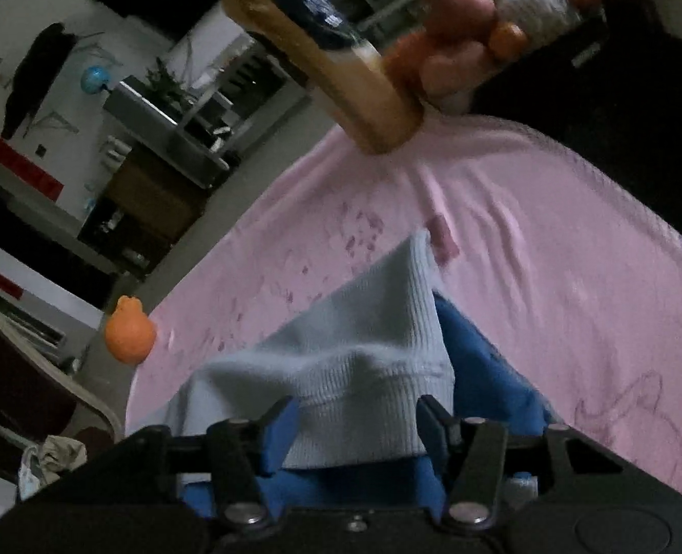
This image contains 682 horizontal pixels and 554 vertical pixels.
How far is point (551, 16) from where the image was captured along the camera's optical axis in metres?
0.259

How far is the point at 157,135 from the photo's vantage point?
200.9 centimetres

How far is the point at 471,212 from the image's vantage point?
27.7 centimetres

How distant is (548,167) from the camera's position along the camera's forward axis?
248 mm

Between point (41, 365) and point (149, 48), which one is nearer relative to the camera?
point (41, 365)

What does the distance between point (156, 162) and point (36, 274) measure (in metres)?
2.104

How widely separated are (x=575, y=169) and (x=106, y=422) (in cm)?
75.7

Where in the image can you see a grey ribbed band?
(367,385)

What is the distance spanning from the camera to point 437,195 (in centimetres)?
31.1

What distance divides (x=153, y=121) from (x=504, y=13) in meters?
2.199

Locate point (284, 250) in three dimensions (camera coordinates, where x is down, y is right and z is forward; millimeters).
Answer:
(-31, -66, 441)

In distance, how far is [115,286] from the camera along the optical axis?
3.275 meters

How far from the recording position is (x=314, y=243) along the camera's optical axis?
40.4 cm

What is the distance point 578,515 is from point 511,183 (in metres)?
0.262

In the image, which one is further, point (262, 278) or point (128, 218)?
point (128, 218)

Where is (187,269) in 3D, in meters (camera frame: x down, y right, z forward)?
(-0.055, -0.828, 1.950)

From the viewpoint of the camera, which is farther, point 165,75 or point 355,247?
point 165,75

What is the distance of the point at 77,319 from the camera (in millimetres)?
3078
